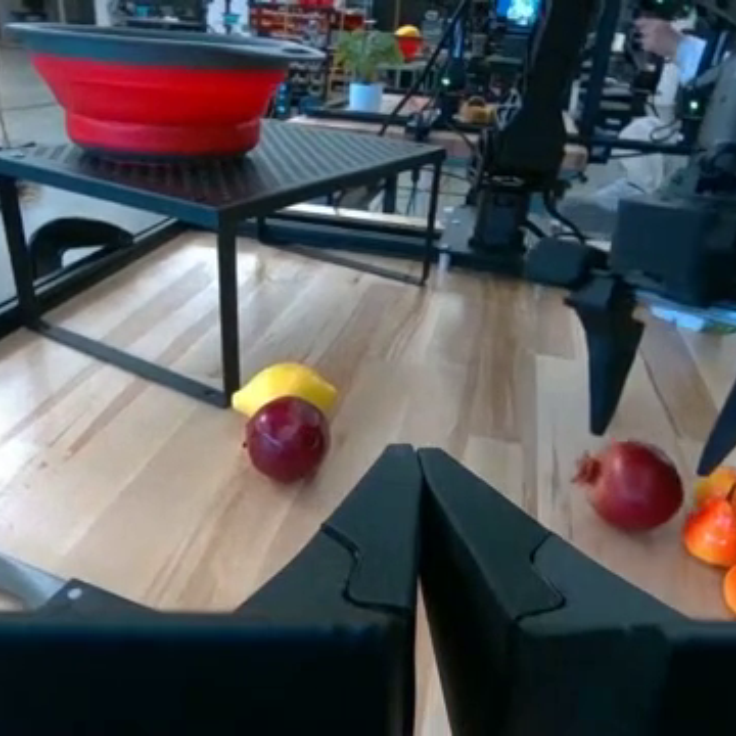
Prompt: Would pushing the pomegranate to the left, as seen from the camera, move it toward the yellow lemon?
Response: Yes

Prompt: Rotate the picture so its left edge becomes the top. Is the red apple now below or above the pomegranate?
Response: Above

